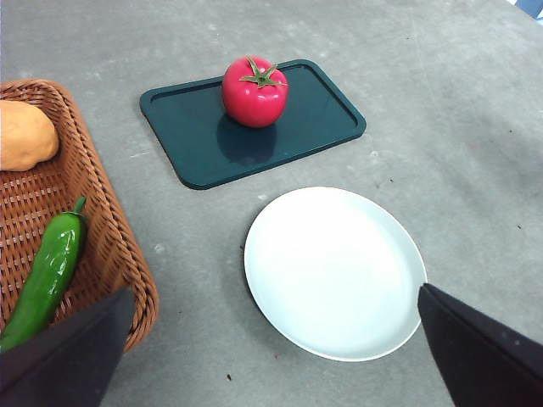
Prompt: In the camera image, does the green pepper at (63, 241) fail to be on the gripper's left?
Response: no

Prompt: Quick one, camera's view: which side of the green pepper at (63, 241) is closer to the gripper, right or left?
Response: right

